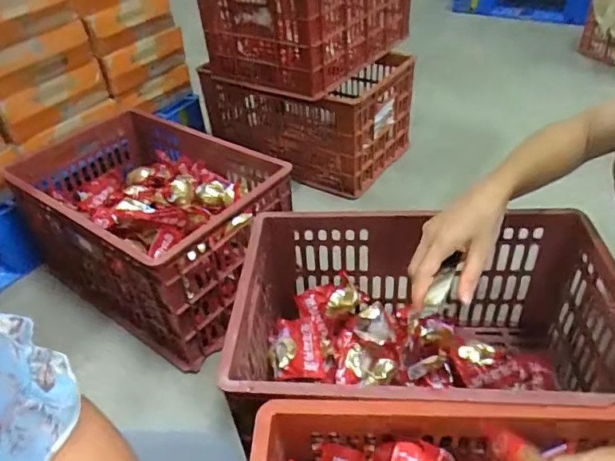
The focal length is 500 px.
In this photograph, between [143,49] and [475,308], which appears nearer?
[475,308]

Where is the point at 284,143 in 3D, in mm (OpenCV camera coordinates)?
(-59, -219, 1259)

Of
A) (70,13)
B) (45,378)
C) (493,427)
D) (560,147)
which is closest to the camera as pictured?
(45,378)

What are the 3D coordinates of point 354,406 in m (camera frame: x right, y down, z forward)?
(0.046, 0.171, 0.485)

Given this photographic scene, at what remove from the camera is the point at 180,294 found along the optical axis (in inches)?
29.08

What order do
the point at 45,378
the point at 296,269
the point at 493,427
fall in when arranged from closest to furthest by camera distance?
the point at 45,378 → the point at 493,427 → the point at 296,269

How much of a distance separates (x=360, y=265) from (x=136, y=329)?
0.414 metres

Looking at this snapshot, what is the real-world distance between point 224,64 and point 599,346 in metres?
0.890

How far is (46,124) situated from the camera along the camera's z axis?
0.982 metres

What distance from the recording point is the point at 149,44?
3.906 feet

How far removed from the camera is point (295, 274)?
32.24 inches

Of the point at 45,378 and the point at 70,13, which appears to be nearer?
the point at 45,378

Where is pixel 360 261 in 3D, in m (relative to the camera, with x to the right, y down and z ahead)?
(0.081, 0.047, 0.765)

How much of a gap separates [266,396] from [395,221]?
0.315 meters

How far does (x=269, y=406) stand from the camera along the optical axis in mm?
494

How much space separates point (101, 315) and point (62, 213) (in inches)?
8.94

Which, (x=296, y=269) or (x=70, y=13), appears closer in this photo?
(x=296, y=269)

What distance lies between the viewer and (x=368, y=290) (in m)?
0.808

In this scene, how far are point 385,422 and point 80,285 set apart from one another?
682 mm

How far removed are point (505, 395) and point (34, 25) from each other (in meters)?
0.926

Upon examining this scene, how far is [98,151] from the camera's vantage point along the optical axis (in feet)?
3.329

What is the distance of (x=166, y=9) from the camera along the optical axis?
117.0 cm

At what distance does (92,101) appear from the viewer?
1083 millimetres
